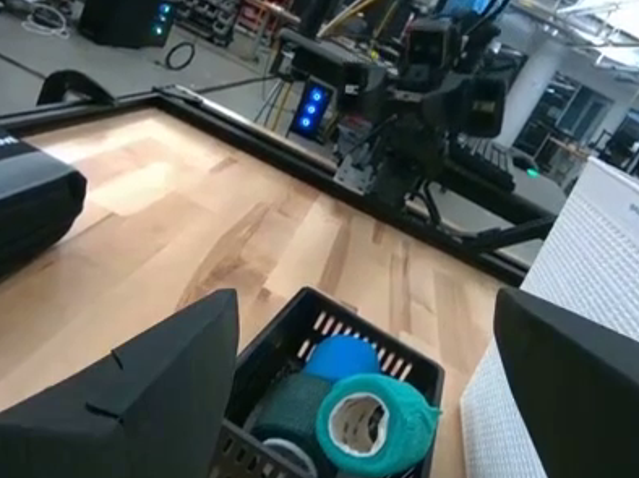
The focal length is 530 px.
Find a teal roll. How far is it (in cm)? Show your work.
Pixel: (378, 418)
Opposite edges: (320, 409), (430, 445)
Size in pixels = √((430 - 320)² + (445 - 409)²) = 116 px
Physical size ≈ 5.6 cm
Depth = focal length × physical size / size in pixels = 530 × 5.6 / 116 = 25.6 cm
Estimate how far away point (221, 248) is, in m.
0.485
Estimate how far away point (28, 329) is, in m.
0.303
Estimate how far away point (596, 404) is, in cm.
7.4
